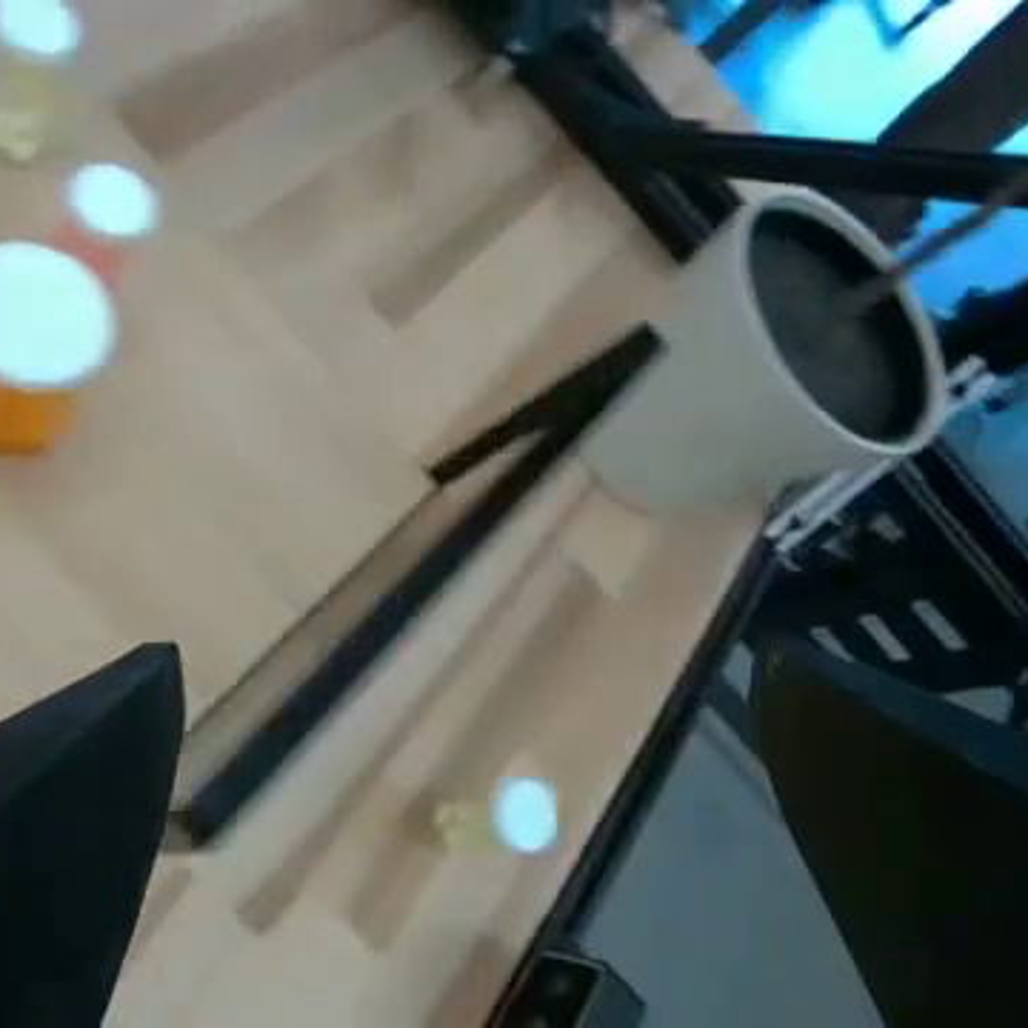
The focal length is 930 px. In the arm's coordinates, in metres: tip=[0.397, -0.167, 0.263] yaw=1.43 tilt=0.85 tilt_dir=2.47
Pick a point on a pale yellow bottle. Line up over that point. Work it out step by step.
Pale yellow bottle: pixel (15, 127)
Spot straight below the gripper: (35, 803)
Error right in the image ~ -0.047 m
Error up in the image ~ 0.233 m
Image right, in the arm's axes = (cos(yaw), sin(yaw)) = (cos(1.43), sin(1.43)) = (0.140, 0.990)
Image up, in the arm's axes = (-sin(yaw), cos(yaw)) = (-0.990, 0.140)
Move = error right * image right + error up * image up = -0.047 * (0.140, 0.990) + 0.233 * (-0.990, 0.140) = (-0.237, -0.014) m
Target = tip + move = (0.397, -0.167) + (-0.237, -0.014) = (0.160, -0.181) m
Length of the move = sqrt((-0.237)**2 + (-0.014)**2) = 0.237 m
Already lined up (within 0.02 m)? 0.237 >= 0.02, so no
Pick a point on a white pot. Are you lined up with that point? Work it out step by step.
White pot: pixel (712, 432)
Spot straight below the gripper: (35, 803)
Error right in the image ~ 0.260 m
Error up in the image ~ 0.167 m
Image right, in the arm's axes = (cos(yaw), sin(yaw)) = (cos(1.43), sin(1.43)) = (0.140, 0.990)
Image up, in the arm's axes = (-sin(yaw), cos(yaw)) = (-0.990, 0.140)
Move = error right * image right + error up * image up = 0.260 * (0.140, 0.990) + 0.167 * (-0.990, 0.140) = (-0.129, 0.281) m
Target = tip + move = (0.397, -0.167) + (-0.129, 0.281) = (0.268, 0.114) m
Length of the move = sqrt((-0.129)**2 + 0.281**2) = 0.309 m
Lined up (within 0.02 m)? 0.309 >= 0.02, so no
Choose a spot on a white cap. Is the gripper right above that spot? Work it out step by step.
White cap: pixel (27, 309)
Spot straight below the gripper: (35, 803)
Error right in the image ~ -0.039 m
Error up in the image ~ 0.127 m
Image right, in the arm's axes = (cos(yaw), sin(yaw)) = (cos(1.43), sin(1.43)) = (0.140, 0.990)
Image up, in the arm's axes = (-sin(yaw), cos(yaw)) = (-0.990, 0.140)
Move = error right * image right + error up * image up = -0.039 * (0.140, 0.990) + 0.127 * (-0.990, 0.140) = (-0.131, -0.021) m
Target = tip + move = (0.397, -0.167) + (-0.131, -0.021) = (0.266, -0.188) m
Length of the move = sqrt((-0.131)**2 + (-0.021)**2) = 0.133 m
Lined up (within 0.02 m)? 0.133 >= 0.02, so no
